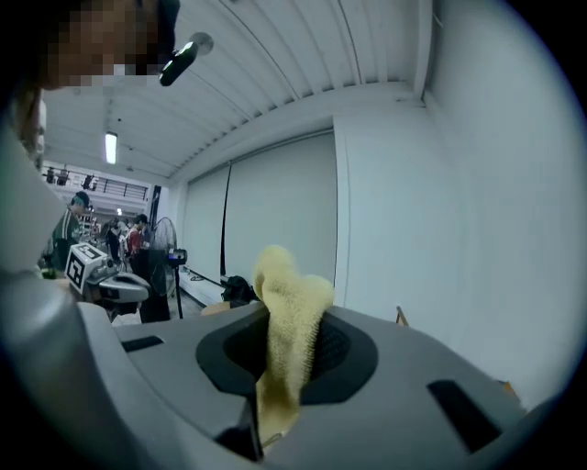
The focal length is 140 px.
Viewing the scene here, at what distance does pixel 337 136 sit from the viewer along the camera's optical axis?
1219 millimetres

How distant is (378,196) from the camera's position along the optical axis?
3.395ft

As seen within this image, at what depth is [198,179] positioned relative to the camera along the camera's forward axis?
9.083 feet

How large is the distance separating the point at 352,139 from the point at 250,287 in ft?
7.146

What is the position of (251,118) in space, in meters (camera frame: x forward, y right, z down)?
(1.675, -0.627, -1.687)

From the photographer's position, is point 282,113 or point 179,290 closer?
point 179,290

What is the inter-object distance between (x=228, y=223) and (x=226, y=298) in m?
1.143

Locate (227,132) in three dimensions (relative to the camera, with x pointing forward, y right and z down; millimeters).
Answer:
(1910, -1131, -1683)

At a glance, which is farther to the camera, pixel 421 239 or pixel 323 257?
pixel 323 257

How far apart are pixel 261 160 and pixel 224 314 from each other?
217.2 centimetres

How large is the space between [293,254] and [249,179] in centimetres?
131.2

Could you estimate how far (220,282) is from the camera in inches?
83.25

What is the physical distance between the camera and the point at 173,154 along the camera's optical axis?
2218mm

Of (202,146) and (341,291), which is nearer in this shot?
(341,291)

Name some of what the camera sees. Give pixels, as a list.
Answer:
- cloth (290, 303)

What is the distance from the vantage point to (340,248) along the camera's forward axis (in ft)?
3.766

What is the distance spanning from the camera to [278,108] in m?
1.501

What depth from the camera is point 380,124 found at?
1025mm
